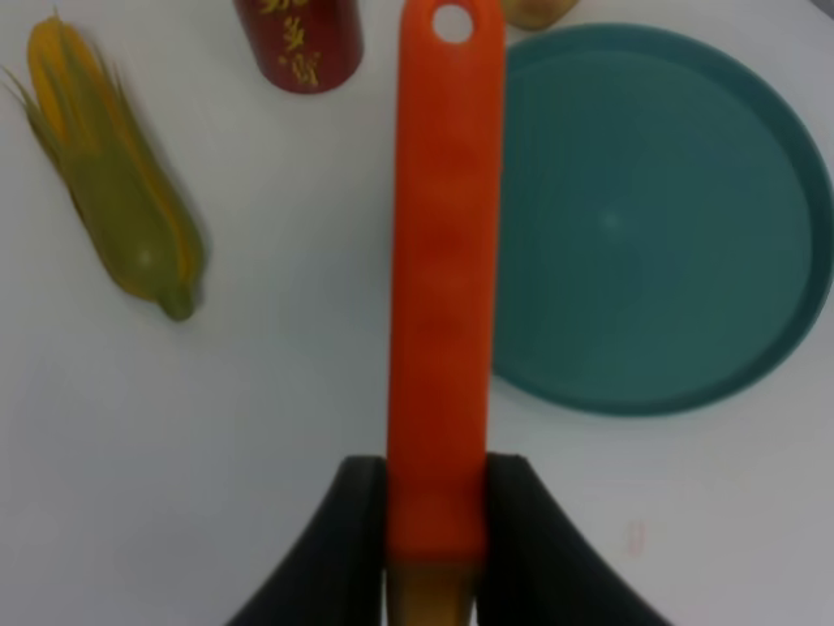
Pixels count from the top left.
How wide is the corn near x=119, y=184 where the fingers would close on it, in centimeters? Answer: 4.6 centimeters
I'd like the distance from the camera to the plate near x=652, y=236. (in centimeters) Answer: 41.6 centimeters
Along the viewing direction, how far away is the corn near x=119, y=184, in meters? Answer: 0.389 meters
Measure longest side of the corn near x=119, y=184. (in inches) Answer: 7.0 inches
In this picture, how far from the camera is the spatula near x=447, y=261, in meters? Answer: 0.104 meters
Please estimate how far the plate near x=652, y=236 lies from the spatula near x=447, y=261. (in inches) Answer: 13.3 inches
